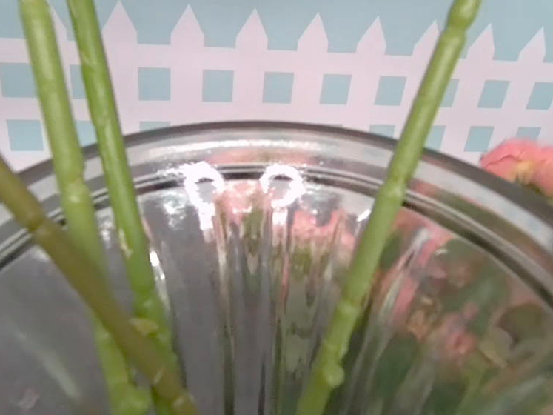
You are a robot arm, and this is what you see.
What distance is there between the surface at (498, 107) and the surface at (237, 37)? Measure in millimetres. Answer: 304
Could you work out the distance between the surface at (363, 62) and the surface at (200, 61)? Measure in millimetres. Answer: 164
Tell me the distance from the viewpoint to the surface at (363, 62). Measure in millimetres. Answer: 500
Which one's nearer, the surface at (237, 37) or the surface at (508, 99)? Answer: surface at (237, 37)
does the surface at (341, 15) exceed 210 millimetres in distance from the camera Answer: Yes
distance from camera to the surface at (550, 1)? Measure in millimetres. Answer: 514
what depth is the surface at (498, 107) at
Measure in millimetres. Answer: 563
